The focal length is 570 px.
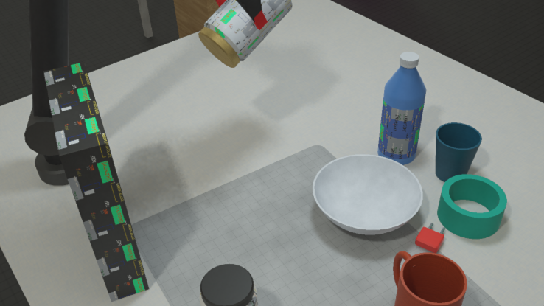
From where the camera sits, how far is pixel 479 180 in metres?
0.928

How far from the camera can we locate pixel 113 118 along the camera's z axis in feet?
3.858

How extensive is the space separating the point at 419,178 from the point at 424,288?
276 millimetres

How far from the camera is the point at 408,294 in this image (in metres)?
0.688

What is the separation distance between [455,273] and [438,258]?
2.7 centimetres

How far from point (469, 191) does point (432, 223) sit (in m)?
0.094

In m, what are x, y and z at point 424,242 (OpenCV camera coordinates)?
(0.233, 0.136, 0.875)

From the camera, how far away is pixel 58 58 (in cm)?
88.9

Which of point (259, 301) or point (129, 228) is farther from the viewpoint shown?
point (259, 301)

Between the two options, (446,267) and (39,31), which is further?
(39,31)

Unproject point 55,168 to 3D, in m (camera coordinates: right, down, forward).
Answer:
(-0.385, 0.028, 1.006)

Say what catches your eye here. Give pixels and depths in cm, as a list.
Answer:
- charger (430, 239): 87.8 cm
- mug (430, 286): 76.9 cm
- box (94, 179): 68.6 cm

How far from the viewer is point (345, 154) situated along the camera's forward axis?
1062 mm

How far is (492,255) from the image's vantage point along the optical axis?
2.856 ft

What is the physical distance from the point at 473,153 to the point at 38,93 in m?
0.718

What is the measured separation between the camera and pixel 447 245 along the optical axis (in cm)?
88.9

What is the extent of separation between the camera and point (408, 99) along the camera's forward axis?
37.08 inches

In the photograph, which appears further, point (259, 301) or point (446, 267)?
point (259, 301)
